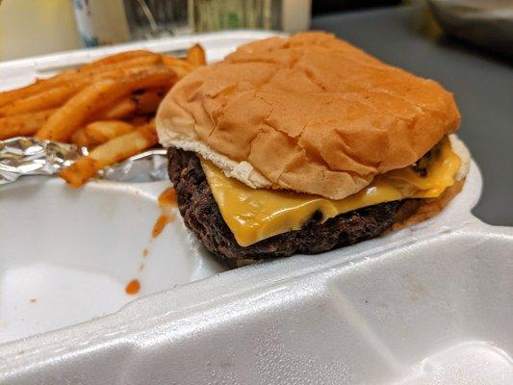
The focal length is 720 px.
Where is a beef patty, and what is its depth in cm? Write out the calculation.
Pixel: (277, 244)
Edge pixels: (179, 202), (381, 233)
Apparent size = sqrt((381 - 179)**2 + (233 - 202)**2) = 204 px
Actual size ~ 7.6 cm
Distance from the camera = focal length * actual size / apparent size = 720 * 7.6 / 204 = 26.8 cm
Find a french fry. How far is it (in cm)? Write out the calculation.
Pixel: (100, 101)
Edge pixels: (36, 134), (166, 67)
Apparent size = sqrt((166 - 36)**2 + (134 - 67)**2) = 146 px
Actual size ~ 6.4 cm
Distance from the camera = focal length * actual size / apparent size = 720 * 6.4 / 146 = 31.6 cm
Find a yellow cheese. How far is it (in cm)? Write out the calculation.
Pixel: (301, 207)
Edge pixels: (222, 213), (453, 176)
Apparent size = sqrt((453 - 222)**2 + (213 - 176)**2) = 234 px
Actual size ~ 8.4 cm
Distance from the camera = focal length * actual size / apparent size = 720 * 8.4 / 234 = 25.8 cm
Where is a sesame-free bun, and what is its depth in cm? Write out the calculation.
Pixel: (307, 115)
Edge pixels: (160, 113), (457, 118)
Apparent size = sqrt((457 - 160)**2 + (118 - 113)**2) = 297 px
Actual size ~ 11.0 cm
Distance from the camera = focal length * actual size / apparent size = 720 * 11.0 / 297 = 26.7 cm
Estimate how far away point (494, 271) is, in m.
0.28
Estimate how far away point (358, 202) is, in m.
0.26
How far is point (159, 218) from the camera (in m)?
0.31
